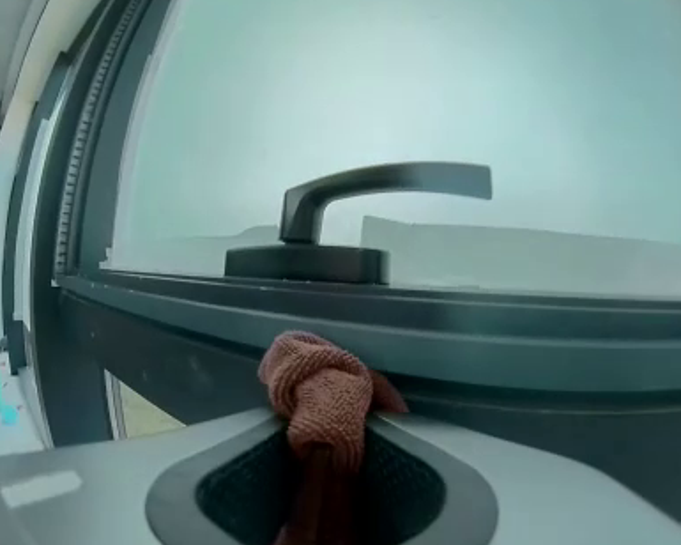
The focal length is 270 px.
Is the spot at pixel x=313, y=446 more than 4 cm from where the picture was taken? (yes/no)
yes

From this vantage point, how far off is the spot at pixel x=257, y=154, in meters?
approximately 0.229 m

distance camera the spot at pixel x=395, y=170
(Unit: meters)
approximately 0.134 m

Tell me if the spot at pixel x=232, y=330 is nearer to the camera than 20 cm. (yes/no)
yes

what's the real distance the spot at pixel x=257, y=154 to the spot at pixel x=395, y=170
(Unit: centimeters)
approximately 15.2 cm

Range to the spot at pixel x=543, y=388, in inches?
approximately 3.0 in

